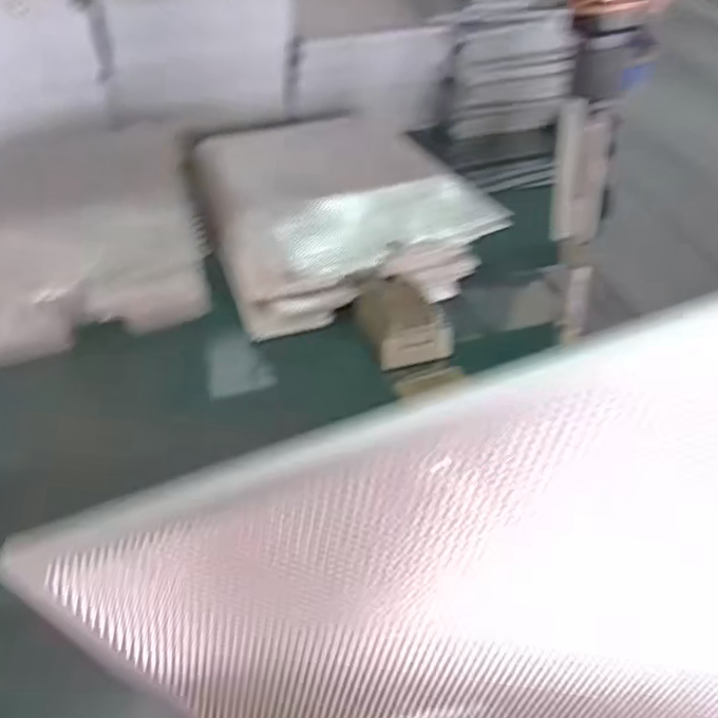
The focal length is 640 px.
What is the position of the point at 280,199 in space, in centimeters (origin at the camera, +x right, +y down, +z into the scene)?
(-10.5, -21.2, 84.0)

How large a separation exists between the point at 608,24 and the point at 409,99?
88.4 centimetres

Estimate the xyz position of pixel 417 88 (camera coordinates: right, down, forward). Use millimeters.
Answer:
(100, -470, 1112)

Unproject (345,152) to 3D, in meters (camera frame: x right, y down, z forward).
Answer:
(-0.021, -0.306, 0.946)

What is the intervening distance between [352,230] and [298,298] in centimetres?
11.2

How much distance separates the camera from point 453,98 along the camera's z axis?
3.736 feet

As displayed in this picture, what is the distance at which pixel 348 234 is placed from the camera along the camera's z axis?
813mm

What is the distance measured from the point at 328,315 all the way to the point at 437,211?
195mm

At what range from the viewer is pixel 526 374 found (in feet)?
0.639

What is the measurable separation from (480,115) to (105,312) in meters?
0.765

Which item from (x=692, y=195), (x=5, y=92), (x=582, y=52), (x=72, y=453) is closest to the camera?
(x=582, y=52)

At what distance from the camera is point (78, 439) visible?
0.803 m

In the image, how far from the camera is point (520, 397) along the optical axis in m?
0.196

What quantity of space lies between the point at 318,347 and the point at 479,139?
55.0cm

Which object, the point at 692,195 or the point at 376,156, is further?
the point at 376,156

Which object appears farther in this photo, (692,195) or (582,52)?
(692,195)

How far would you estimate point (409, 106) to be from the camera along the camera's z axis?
112.8cm

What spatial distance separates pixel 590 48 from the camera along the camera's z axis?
0.980ft

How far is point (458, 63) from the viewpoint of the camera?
1.099 m

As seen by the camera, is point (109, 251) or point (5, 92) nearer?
point (109, 251)

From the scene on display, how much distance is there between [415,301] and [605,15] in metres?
0.516

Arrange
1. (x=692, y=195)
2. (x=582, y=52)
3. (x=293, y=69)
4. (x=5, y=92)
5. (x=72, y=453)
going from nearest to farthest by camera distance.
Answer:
(x=582, y=52), (x=692, y=195), (x=72, y=453), (x=5, y=92), (x=293, y=69)

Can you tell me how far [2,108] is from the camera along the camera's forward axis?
903 millimetres
